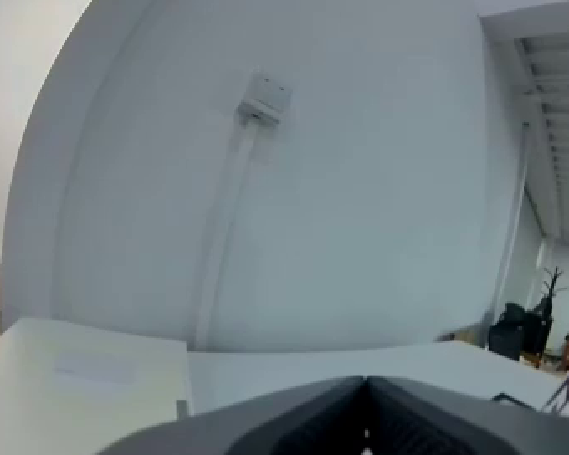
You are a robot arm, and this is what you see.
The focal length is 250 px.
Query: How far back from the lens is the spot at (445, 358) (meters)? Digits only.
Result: 0.582
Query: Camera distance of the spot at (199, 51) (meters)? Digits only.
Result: 0.426
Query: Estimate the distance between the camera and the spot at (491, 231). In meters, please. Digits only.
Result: 1.203
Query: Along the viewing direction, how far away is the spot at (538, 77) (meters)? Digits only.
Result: 1.140
